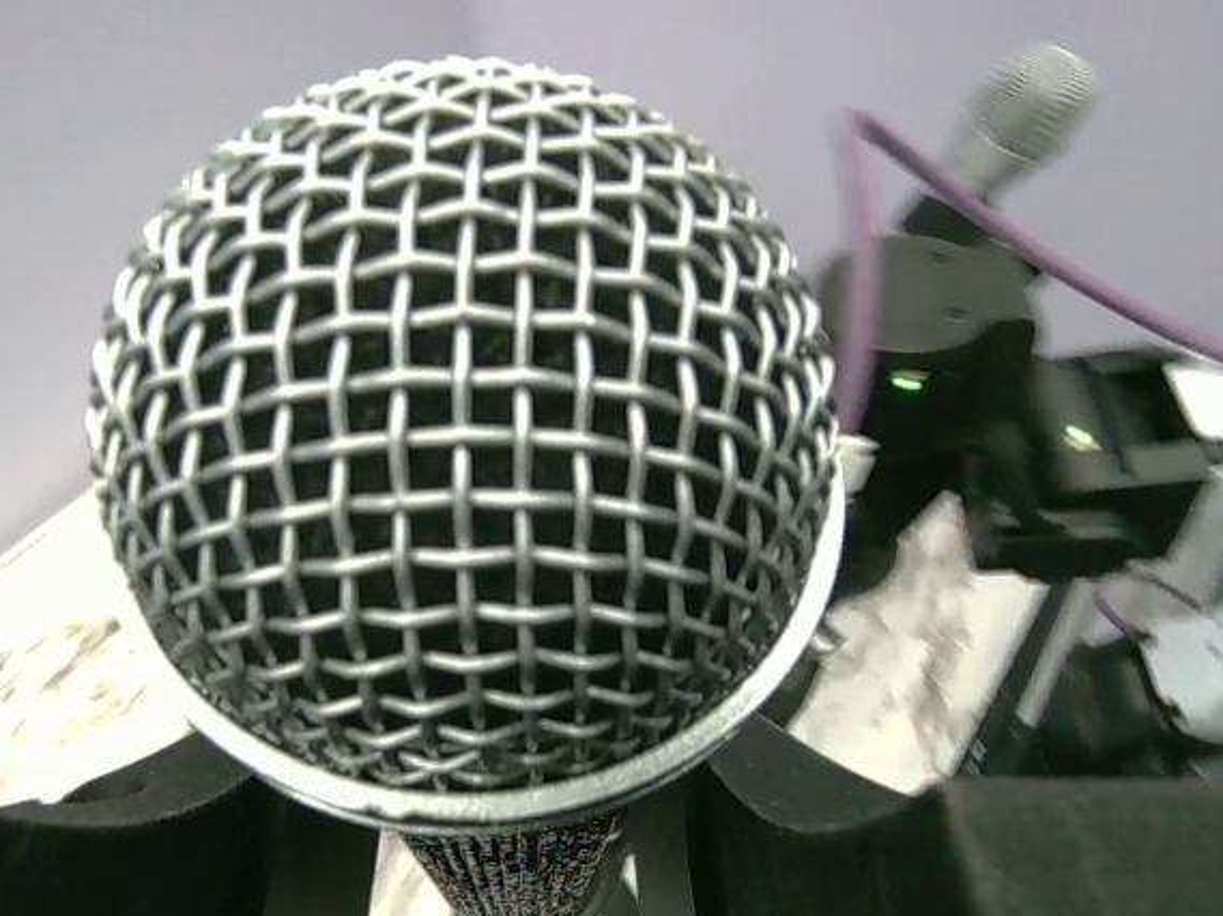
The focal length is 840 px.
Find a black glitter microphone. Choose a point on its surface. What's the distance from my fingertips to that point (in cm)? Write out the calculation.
Where the fingertips would meet: pixel (511, 632), depth: about 14.9 cm
Black glitter microphone: pixel (463, 428), depth: about 5.7 cm
Ahead = object depth - fingertip depth = 5.7 - 14.9 = -9.2 cm
Right of the fingertips: about 0.1 cm
Down from the fingertips: about -2.5 cm
Straight-line distance = sqrt(ahead^2 + right^2 + down^2) = sqrt((-9.2)^2 + 0.1^2 + (-2.5)^2) = 9.5 cm
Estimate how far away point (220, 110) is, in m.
0.67
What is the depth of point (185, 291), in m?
0.06
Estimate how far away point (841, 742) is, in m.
0.62
